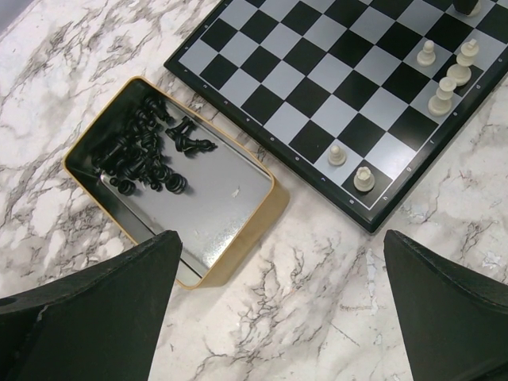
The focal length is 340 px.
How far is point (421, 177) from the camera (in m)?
0.303
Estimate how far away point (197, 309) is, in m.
0.315
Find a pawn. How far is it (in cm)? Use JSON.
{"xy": [426, 55], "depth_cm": 30.4}
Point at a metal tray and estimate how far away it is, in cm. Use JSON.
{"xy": [230, 205], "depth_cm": 32.9}
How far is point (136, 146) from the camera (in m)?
0.364
